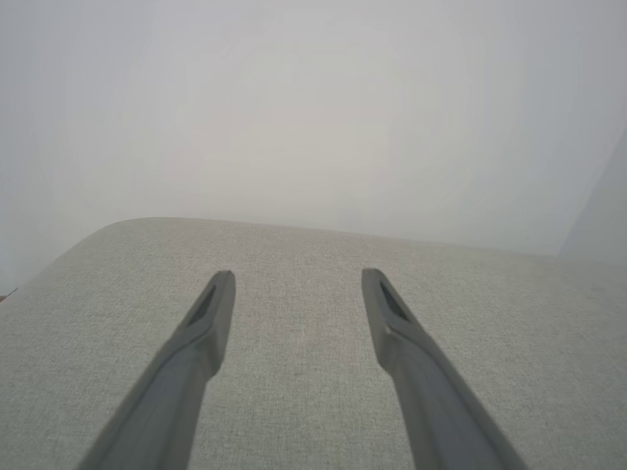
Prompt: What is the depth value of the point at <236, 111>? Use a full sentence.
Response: Looking through the camera, the point at <236, 111> is about 0.64 meters away.

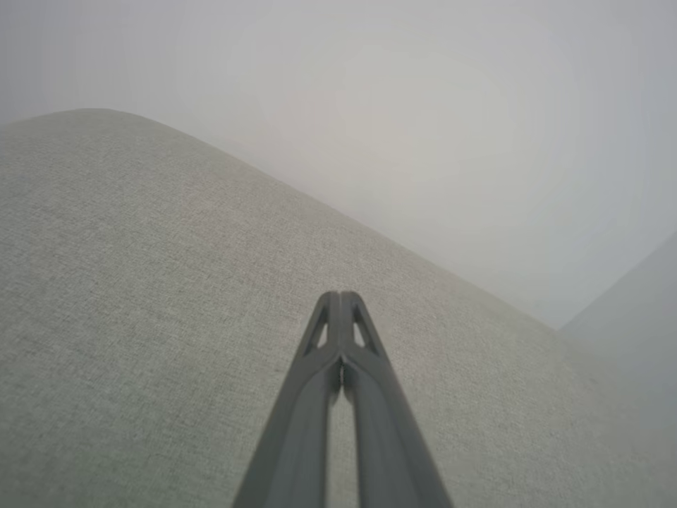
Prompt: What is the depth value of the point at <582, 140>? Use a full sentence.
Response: Looking through the camera, the point at <582, 140> is about 0.60 meters away.

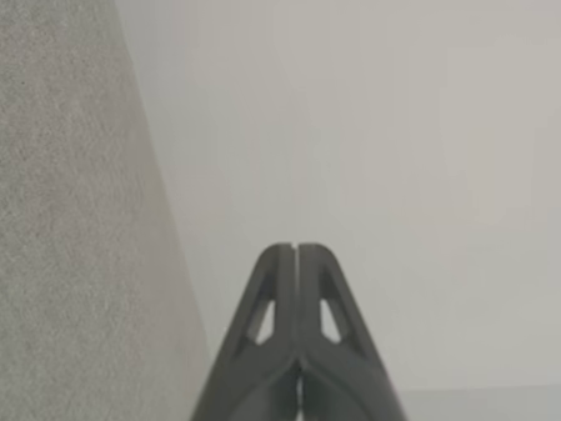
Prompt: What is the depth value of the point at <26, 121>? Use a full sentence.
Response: Looking through the camera, the point at <26, 121> is about 0.26 meters away.

